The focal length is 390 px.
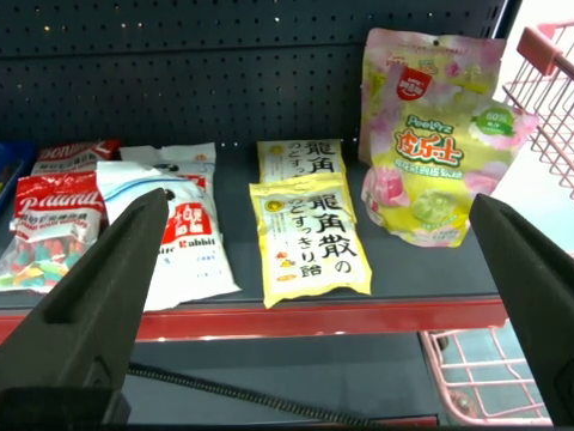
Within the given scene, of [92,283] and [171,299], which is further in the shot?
[171,299]

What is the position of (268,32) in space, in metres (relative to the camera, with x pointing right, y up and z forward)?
(-0.022, 0.227, 0.494)

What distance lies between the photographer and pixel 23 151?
0.58 meters

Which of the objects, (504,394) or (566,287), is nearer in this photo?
(566,287)

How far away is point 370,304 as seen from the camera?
0.43 metres

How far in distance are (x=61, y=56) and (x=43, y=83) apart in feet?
0.16

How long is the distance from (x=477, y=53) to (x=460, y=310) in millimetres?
303

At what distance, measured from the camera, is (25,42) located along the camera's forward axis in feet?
1.62

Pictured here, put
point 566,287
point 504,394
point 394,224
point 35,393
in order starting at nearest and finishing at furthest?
point 35,393 → point 566,287 → point 394,224 → point 504,394

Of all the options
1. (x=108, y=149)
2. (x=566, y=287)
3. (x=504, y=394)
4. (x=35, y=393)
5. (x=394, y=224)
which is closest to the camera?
(x=35, y=393)

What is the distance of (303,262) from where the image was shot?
444 millimetres

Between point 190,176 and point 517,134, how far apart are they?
384mm

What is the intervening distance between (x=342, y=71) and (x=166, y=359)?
0.59 m

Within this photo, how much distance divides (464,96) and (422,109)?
0.04 meters

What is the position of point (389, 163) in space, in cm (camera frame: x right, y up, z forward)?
(11.9, 6.0, 45.5)

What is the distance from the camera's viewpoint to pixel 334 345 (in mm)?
742

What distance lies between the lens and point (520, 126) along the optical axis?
0.38 meters

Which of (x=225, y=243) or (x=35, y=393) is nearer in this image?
(x=35, y=393)

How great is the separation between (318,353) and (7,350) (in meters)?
0.70

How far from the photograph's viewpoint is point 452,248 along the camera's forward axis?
483 millimetres

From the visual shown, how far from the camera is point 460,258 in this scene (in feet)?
1.55

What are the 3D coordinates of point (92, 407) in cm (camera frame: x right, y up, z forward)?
(-3.1, -3.0, 6.2)

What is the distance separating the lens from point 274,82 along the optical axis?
21.16 inches
